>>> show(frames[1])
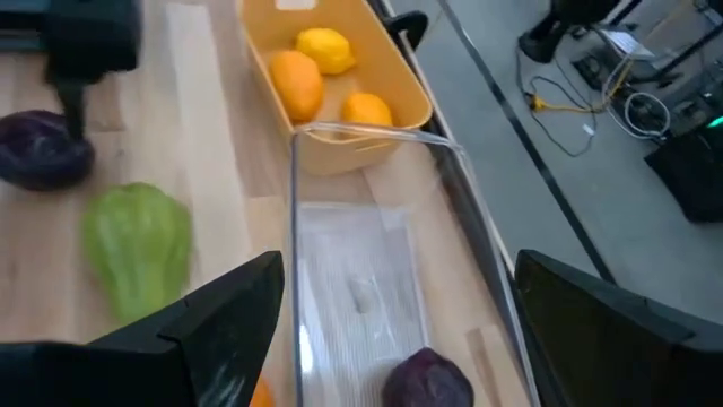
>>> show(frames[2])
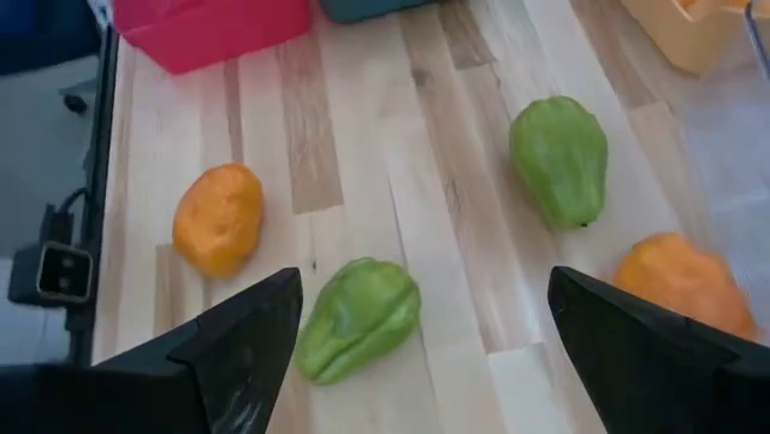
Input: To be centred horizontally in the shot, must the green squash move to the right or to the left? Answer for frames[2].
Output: left
